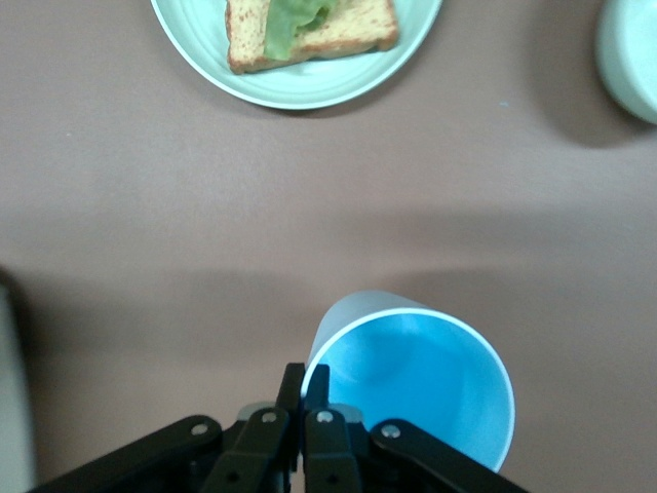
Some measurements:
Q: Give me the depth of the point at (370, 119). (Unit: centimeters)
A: 29 centimeters
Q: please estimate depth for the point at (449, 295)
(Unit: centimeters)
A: 31 centimeters
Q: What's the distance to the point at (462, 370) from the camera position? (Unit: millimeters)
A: 168 millimeters
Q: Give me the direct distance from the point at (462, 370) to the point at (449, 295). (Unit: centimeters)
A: 15 centimeters
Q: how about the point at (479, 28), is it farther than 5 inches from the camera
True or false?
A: true
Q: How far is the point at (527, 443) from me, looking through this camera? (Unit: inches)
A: 13 inches
